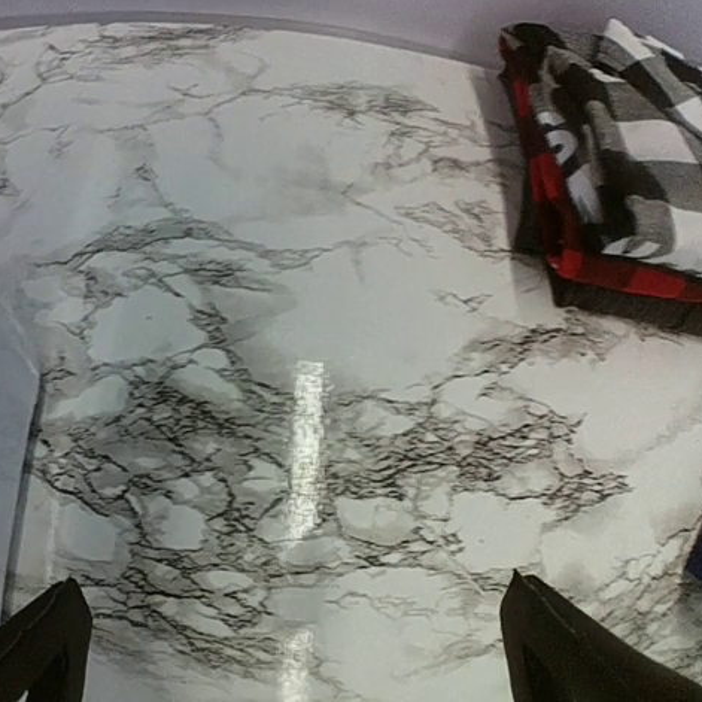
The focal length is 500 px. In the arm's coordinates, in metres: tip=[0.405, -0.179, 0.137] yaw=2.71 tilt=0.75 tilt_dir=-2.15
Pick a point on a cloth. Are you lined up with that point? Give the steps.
Cloth: pixel (650, 131)
Spot straight below the gripper: (257, 559)
Error right in the picture ≈ 0.208 m
Error up in the picture ≈ 0.203 m
Picture right, in the arm's axes = (cos(yaw), sin(yaw)) = (cos(2.71), sin(2.71)) = (-0.908, 0.418)
Picture up, in the arm's axes = (-sin(yaw), cos(yaw)) = (-0.418, -0.908)
Move = error right × picture right + error up × picture up = 0.208 × (-0.908, 0.418) + 0.203 × (-0.418, -0.908) = (-0.274, -0.097) m
Goal = tip + move = (0.405, -0.179) + (-0.274, -0.097) = (0.131, -0.276) m
Length of the move = √((-0.274)² + (-0.097)²) = 0.291 m
Lined up (within 0.02 m)? 0.291 ≥ 0.02, so no
